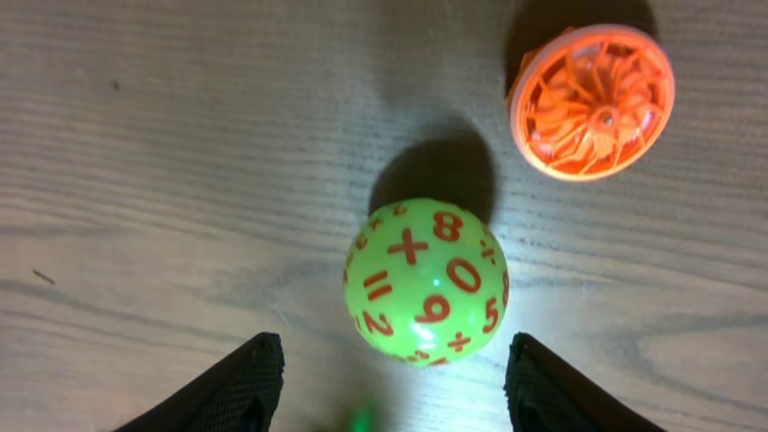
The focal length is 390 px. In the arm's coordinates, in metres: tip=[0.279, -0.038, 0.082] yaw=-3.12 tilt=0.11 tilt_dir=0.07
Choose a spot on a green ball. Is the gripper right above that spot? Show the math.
Green ball: at (427, 282)
Going straight down, the gripper lands at: (396, 266)
Gap right in the image ≈ 0.011 m
Gap up in the image ≈ -0.003 m
Image right, in the arm's axes = (cos(yaw), sin(yaw)) = (cos(-3.12), sin(-3.12)) = (-1.000, -0.022)
Image up, in the arm's axes = (-sin(yaw), cos(yaw)) = (0.022, -1.000)
Move = gap right × image right + gap up × image up = 0.011 × (-1.000, -0.022) + (-0.003) × (0.022, -1.000) = (-0.011, 0.003) m
Goal = tip + move = (0.279, -0.038) + (-0.011, 0.003) = (0.268, -0.035) m
Distance to move = √((-0.011)² + 0.003²) = 0.011 m
Lined up (within 0.02 m)? 0.011 < 0.02, so yes
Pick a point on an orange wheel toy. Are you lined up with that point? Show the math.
Orange wheel toy: at (591, 102)
Going straight down, the gripper lands at: (396, 266)
Gap right in the image ≈ 0.060 m
Gap up in the image ≈ 0.050 m
Image right, in the arm's axes = (cos(yaw), sin(yaw)) = (cos(-3.12), sin(-3.12)) = (-1.000, -0.022)
Image up, in the arm's axes = (-sin(yaw), cos(yaw)) = (0.022, -1.000)
Move = gap right × image right + gap up × image up = 0.060 × (-1.000, -0.022) + 0.050 × (0.022, -1.000) = (-0.059, -0.051) m
Goal = tip + move = (0.279, -0.038) + (-0.059, -0.051) = (0.220, -0.089) m
Distance to move = √((-0.059)² + (-0.051)²) = 0.078 m
Lined up (within 0.02 m)? 0.078 ≥ 0.02, so no
